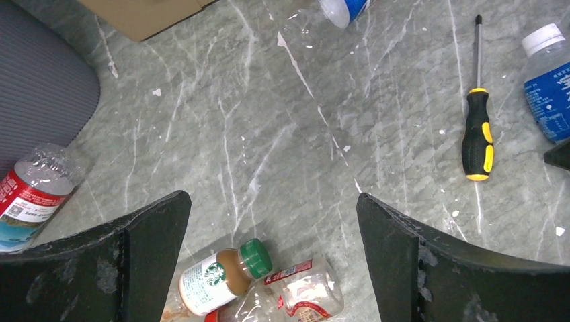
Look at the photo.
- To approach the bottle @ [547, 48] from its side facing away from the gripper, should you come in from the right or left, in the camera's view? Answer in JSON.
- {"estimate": "right"}
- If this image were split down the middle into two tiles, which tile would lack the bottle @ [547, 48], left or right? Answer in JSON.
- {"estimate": "left"}
